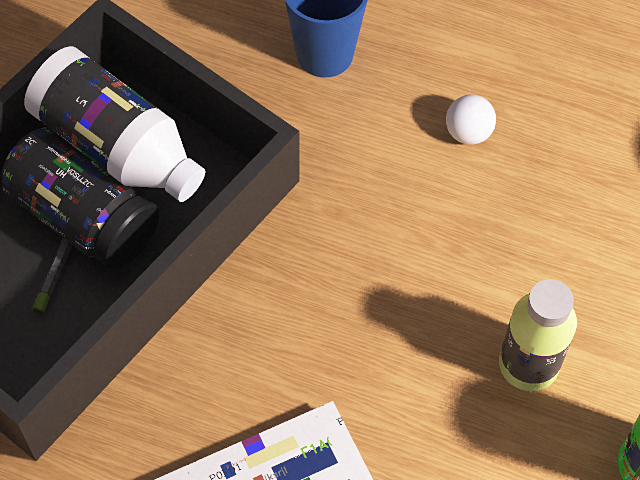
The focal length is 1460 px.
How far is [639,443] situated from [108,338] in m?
0.373

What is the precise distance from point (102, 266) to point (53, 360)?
84mm

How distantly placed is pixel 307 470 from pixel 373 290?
0.159 metres

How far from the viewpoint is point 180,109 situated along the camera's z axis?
1.183 m

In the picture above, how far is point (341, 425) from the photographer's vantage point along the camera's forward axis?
104.5 cm

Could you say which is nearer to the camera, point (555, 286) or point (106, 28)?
point (555, 286)

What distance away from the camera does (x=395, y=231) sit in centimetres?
113.9

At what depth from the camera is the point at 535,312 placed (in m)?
0.987

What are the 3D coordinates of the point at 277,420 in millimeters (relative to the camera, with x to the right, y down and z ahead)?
(-31, 132, 1065)

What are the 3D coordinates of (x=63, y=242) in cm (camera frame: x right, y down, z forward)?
(-19.7, 0.2, 111.8)

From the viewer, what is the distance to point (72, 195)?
107.7 centimetres

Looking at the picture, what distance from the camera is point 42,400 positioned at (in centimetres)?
99.3

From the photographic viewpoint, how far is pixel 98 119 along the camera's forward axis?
1.059 m

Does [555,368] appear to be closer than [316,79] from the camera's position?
Yes

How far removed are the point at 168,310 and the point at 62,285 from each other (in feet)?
0.288

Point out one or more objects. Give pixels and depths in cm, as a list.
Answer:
- bottle [538,336]: 100.4 cm
- ball [470,119]: 114.5 cm

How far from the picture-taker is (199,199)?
3.764 feet

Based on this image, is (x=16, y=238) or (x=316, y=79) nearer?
(x=16, y=238)
